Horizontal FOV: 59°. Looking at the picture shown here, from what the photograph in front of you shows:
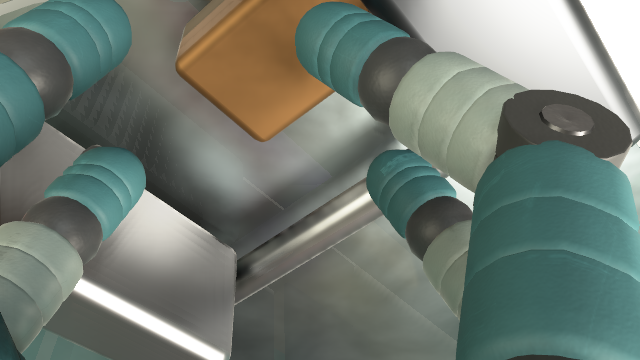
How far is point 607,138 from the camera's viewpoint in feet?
0.25

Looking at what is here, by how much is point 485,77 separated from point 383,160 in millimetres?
50

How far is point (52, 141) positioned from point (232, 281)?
0.271ft

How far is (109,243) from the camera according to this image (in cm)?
17.9

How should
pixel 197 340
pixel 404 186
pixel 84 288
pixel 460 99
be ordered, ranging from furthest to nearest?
pixel 197 340 → pixel 84 288 → pixel 404 186 → pixel 460 99

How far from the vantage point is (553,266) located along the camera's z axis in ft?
0.18

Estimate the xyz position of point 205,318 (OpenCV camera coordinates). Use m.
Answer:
(-0.040, 0.048, 0.195)

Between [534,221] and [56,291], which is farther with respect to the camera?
[56,291]

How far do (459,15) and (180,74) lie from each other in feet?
0.29

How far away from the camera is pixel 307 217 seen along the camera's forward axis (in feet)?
0.73

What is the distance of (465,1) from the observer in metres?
0.11

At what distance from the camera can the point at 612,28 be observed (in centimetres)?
19.5

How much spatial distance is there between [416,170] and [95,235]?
0.07m

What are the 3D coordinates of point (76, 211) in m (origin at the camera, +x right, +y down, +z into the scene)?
(-0.049, 0.006, 0.114)

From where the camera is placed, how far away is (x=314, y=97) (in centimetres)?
17.4

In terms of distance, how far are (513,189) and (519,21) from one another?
59 millimetres

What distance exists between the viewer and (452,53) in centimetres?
9.4

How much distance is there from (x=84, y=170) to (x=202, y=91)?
0.184ft

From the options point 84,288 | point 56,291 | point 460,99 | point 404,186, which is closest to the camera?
point 460,99

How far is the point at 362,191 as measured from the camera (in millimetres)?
210

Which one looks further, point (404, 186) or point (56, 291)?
point (404, 186)

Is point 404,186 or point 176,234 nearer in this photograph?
point 404,186

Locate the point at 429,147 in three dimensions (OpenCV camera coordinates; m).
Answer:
(0.017, -0.005, 0.089)
